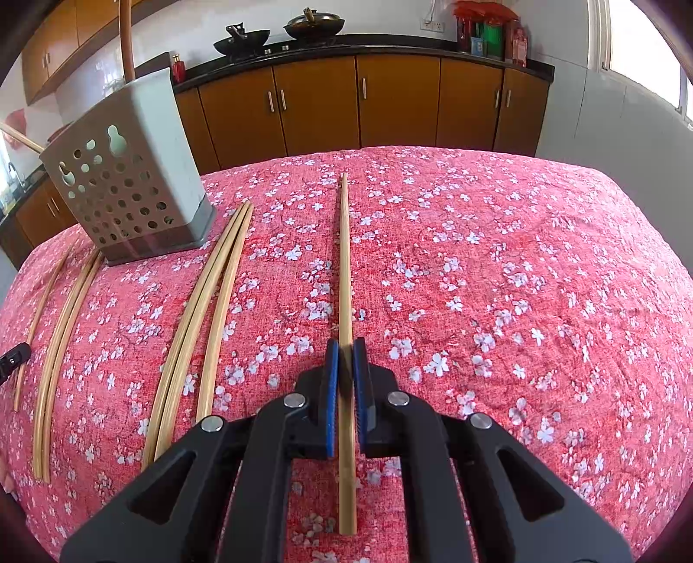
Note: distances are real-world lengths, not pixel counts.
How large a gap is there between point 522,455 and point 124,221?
0.264m

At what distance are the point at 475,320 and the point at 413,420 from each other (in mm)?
87

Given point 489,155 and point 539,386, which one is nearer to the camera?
point 539,386

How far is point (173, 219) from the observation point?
168 millimetres

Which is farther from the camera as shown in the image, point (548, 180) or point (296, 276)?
point (548, 180)

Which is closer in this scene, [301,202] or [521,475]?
[521,475]

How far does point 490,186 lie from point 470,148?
4.356 feet

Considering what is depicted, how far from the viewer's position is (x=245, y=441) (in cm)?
6.1

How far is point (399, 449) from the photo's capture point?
0.060 meters

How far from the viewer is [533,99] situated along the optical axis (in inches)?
37.71

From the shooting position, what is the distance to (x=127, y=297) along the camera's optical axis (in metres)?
0.156

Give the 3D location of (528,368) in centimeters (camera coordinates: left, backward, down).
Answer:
(-9.4, -10.9, 4.5)

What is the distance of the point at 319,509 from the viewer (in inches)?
3.09

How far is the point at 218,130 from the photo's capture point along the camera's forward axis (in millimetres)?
1045

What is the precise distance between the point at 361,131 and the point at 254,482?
1.366 metres

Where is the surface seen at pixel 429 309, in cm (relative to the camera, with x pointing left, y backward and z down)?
(-4.5, -13.9, 1.5)

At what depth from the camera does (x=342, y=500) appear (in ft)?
0.261
